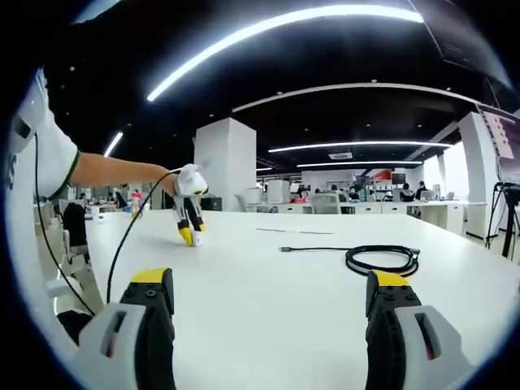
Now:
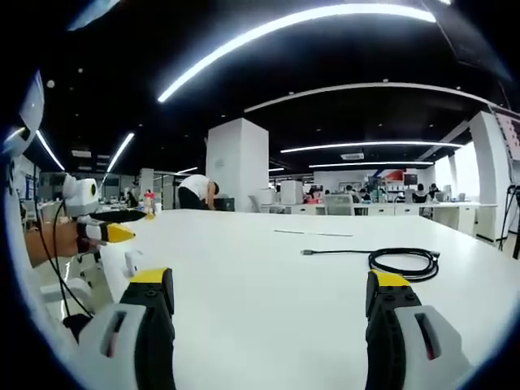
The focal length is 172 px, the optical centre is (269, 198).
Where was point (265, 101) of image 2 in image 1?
[253, 100]
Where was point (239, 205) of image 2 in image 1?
[226, 205]
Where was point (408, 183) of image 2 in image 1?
[396, 182]
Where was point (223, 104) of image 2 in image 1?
[213, 103]
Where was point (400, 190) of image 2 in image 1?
[389, 189]
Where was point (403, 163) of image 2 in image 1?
[391, 163]
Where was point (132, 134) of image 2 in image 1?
[121, 133]
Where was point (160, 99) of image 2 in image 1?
[149, 98]
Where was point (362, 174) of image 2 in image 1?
[350, 173]
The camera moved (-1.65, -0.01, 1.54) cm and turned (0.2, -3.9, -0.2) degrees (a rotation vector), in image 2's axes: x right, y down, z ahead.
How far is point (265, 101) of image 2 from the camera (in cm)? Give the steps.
In image 1: (253, 100)
Lens distortion: too large to triangulate
Depth by eye ≈ 297.0 cm
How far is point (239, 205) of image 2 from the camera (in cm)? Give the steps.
In image 1: (226, 205)
Lens distortion: small
Corrected for the turn = (226, 205) rotated by (-0.2, 3.9, 0.2) degrees = (238, 205)
Shift in x = 238 - 239 = -1 px, too small to triangulate
Depth by eye ≈ 338.0 cm
